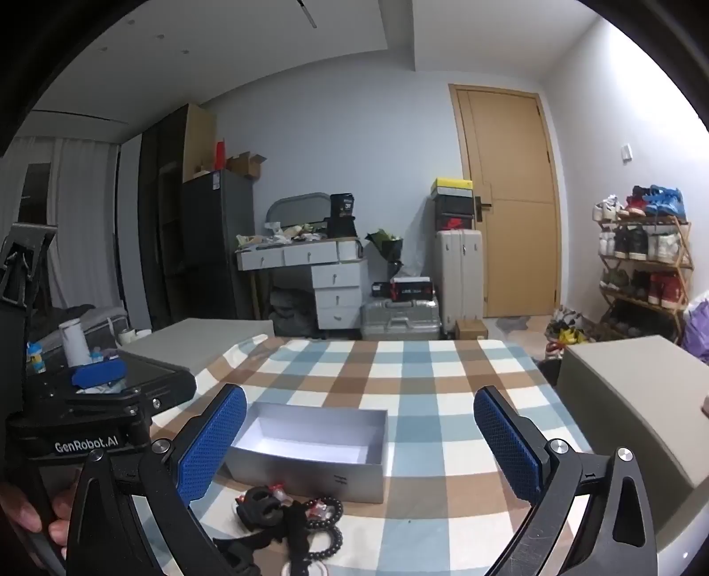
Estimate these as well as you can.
Operator: Using depth, how far is the spot at (230, 357) from the spot at (355, 509)?
Robot: 49 centimeters.
Operator: Tell me how far into the scene the spot at (363, 165) sits, measured from the camera.
Robot: 206 centimeters.
Operator: Tell me if the spot at (355, 509) is nearer to the camera than 40 centimeters.
Robot: Yep.
Operator: How far into the scene is the spot at (230, 357), counting from the camera?
Robot: 59 centimeters.
